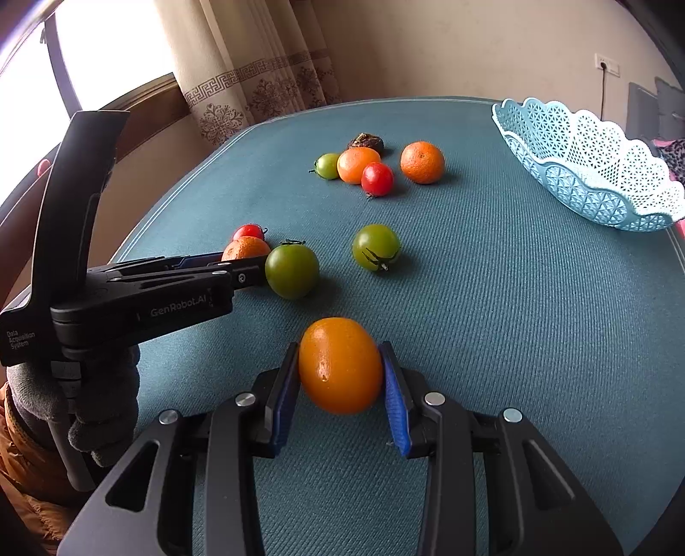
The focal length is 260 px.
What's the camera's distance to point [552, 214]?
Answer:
15.5 cm
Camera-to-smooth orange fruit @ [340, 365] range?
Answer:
9.6 cm
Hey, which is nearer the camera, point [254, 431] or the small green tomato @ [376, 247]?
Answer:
Point [254, 431]
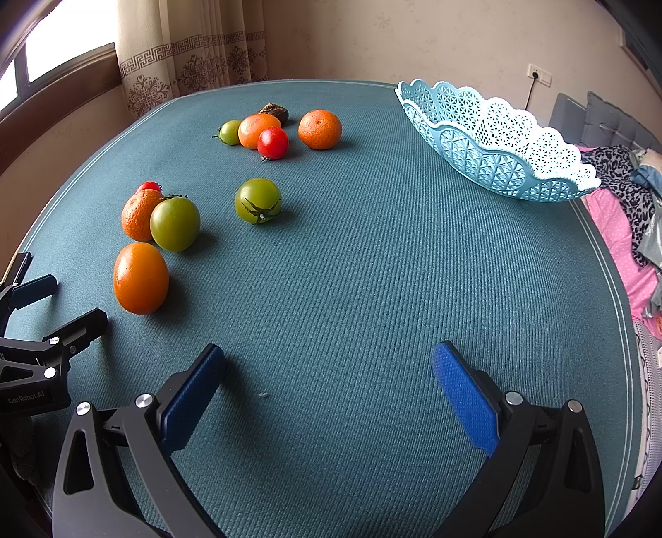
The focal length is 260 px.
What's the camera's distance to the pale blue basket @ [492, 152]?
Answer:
11.9 cm
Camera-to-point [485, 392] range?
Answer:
6.6 cm
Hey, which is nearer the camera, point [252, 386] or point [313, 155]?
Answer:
Point [252, 386]
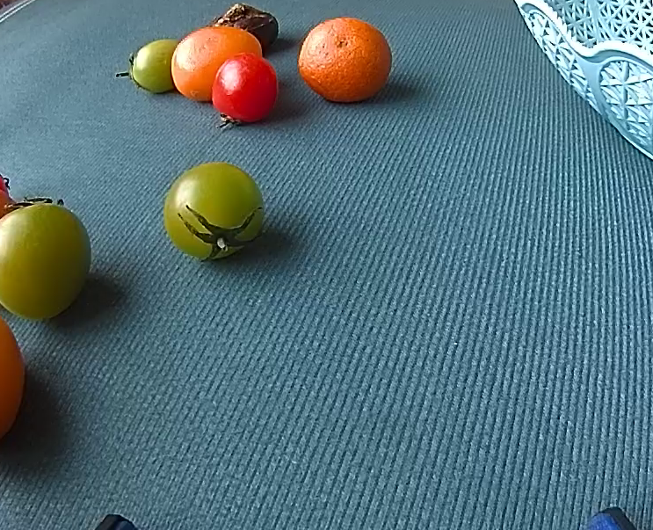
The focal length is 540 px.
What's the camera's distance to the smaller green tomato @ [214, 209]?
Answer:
14.9 cm
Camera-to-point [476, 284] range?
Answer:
15.0 cm
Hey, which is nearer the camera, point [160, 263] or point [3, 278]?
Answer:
Point [3, 278]
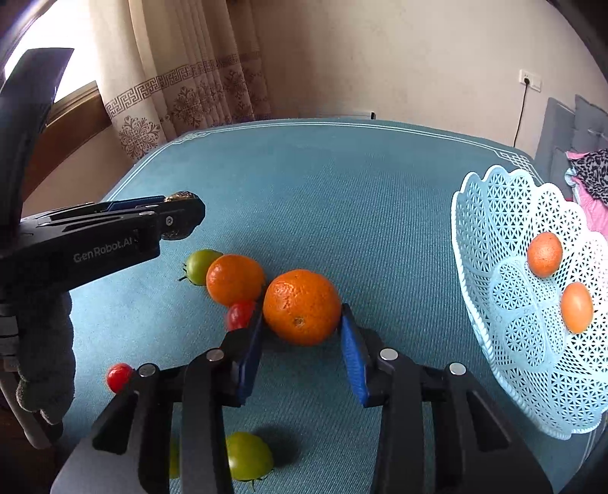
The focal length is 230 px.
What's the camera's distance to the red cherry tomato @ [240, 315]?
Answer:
13.0 cm
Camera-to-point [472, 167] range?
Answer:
24.1 cm
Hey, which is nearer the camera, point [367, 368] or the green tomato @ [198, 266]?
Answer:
Point [367, 368]
